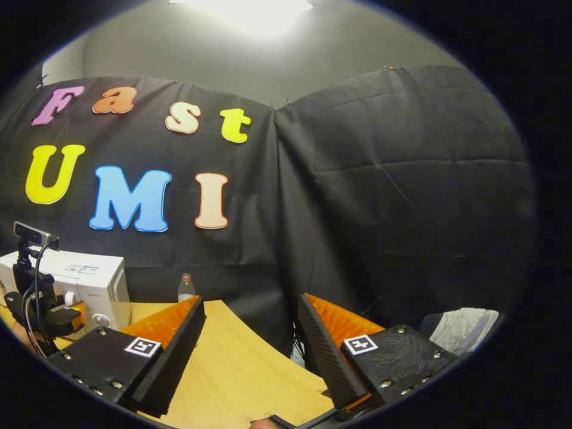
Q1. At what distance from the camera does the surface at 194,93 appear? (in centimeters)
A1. Depth: 81.4 cm.

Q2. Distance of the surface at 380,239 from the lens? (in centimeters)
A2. The surface at 380,239 sits about 63.6 cm away.

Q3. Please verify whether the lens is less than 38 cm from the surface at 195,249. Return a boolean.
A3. False

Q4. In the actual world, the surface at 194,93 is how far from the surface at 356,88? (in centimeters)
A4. Around 89.1 cm.

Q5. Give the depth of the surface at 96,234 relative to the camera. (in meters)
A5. About 0.463 m.

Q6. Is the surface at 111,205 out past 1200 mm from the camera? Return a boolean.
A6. False

